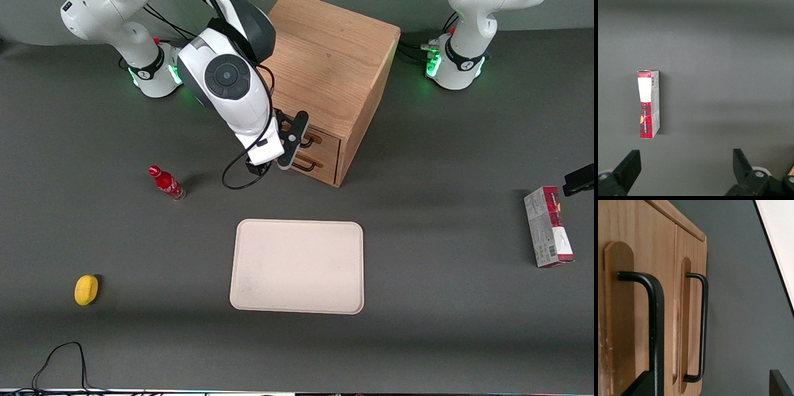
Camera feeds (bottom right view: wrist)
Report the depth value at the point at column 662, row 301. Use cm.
15.2 centimeters.
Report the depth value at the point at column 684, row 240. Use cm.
28.3 centimeters.
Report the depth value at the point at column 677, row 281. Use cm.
27.0 centimeters.
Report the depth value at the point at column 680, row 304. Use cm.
28.4 centimeters.
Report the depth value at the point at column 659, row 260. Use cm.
21.6 centimeters.
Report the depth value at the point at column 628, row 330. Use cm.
16.6 centimeters.
